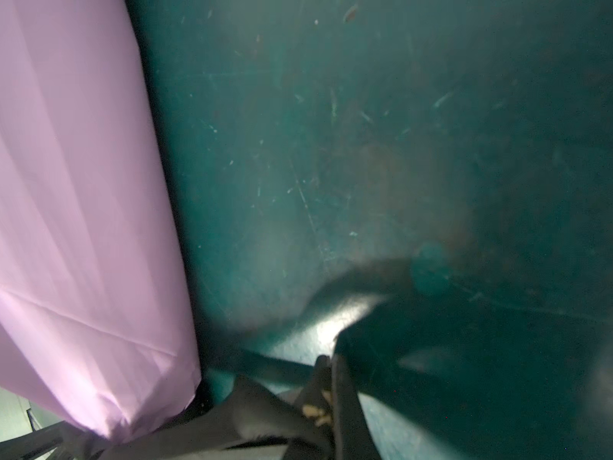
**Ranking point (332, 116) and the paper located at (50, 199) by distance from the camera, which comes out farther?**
the paper located at (50, 199)

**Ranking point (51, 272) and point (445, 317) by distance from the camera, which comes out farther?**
point (51, 272)

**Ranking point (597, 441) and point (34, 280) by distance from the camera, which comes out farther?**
point (34, 280)

